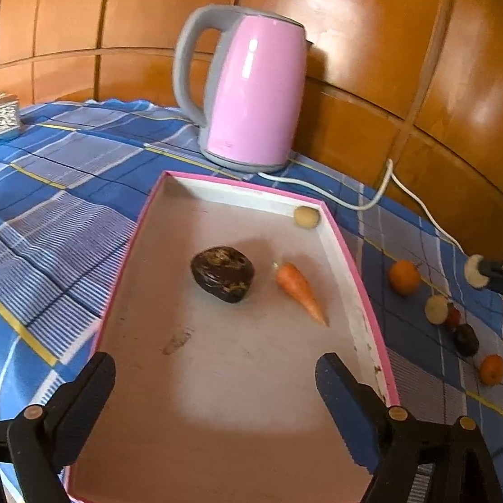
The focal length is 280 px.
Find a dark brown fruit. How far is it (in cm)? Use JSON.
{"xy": [224, 279], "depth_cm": 19.9}
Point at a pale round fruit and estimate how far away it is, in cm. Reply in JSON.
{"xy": [306, 217], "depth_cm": 29.4}
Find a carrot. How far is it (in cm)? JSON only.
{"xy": [300, 292], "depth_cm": 21.5}
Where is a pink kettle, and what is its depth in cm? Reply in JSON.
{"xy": [253, 89], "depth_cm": 29.9}
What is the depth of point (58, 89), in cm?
64.3
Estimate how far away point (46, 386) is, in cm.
14.3
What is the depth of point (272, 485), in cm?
12.3
